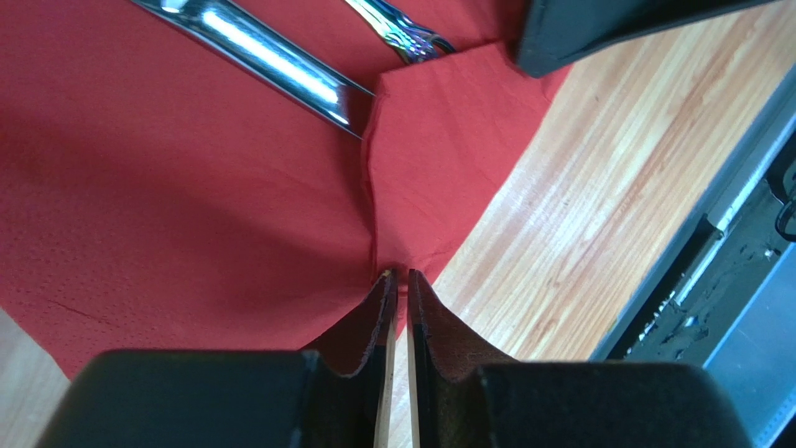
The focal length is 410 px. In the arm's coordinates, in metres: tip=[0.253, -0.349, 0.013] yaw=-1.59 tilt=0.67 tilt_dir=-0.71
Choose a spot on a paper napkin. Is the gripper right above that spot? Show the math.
Paper napkin: pixel (168, 186)
Spot straight below the gripper: (397, 274)
Error right in the image ≈ -0.069 m
Error up in the image ≈ 0.044 m
Image right, in the arm's axes = (cos(yaw), sin(yaw)) = (cos(-1.59), sin(-1.59)) = (-0.019, -1.000)
Image up, in the arm's axes = (-sin(yaw), cos(yaw)) = (1.000, -0.019)
Move = error right × image right + error up × image up = -0.069 × (-0.019, -1.000) + 0.044 × (1.000, -0.019) = (0.045, 0.068) m
Goal = tip + move = (0.253, -0.349) + (0.045, 0.068) = (0.298, -0.281) m
Distance to move = √(0.045² + 0.068²) = 0.082 m
Lined up (within 0.02 m)? 0.082 ≥ 0.02, so no
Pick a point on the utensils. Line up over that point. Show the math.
Utensils: pixel (271, 60)
Spot straight below the gripper: (397, 274)
Error right in the image ≈ -0.039 m
Error up in the image ≈ 0.074 m
Image right, in the arm's axes = (cos(yaw), sin(yaw)) = (cos(-1.59), sin(-1.59)) = (-0.019, -1.000)
Image up, in the arm's axes = (-sin(yaw), cos(yaw)) = (1.000, -0.019)
Move = error right × image right + error up × image up = -0.039 × (-0.019, -1.000) + 0.074 × (1.000, -0.019) = (0.075, 0.038) m
Goal = tip + move = (0.253, -0.349) + (0.075, 0.038) = (0.328, -0.311) m
Distance to move = √(0.075² + 0.038²) = 0.084 m
Lined up to begin with (within 0.02 m)? 0.084 ≥ 0.02, so no
